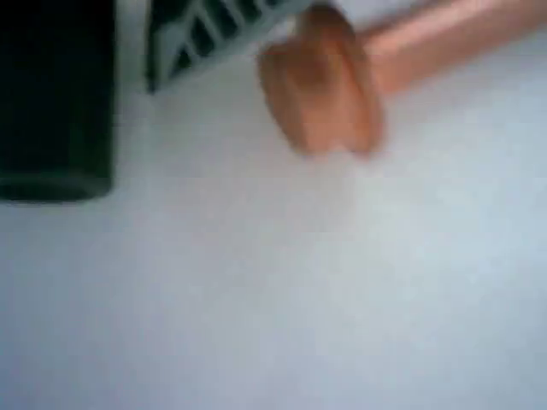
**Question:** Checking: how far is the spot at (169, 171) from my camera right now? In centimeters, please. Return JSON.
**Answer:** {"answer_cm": 12.6}

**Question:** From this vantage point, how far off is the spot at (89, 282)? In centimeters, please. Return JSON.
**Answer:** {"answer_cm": 12.7}

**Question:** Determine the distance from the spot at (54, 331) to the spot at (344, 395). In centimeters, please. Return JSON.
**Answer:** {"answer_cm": 10.3}

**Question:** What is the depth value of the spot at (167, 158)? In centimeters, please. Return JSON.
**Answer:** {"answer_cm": 12.6}

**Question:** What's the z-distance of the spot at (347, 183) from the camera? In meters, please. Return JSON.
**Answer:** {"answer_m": 0.134}

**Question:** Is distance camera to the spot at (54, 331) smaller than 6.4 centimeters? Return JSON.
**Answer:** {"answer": false}

